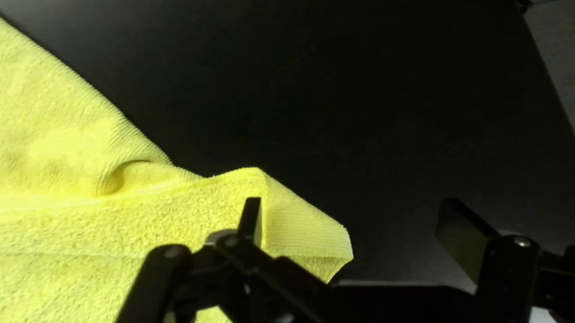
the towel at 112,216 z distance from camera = 193 millimeters
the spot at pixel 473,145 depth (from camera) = 254 millimeters
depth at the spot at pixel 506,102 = 252 millimeters
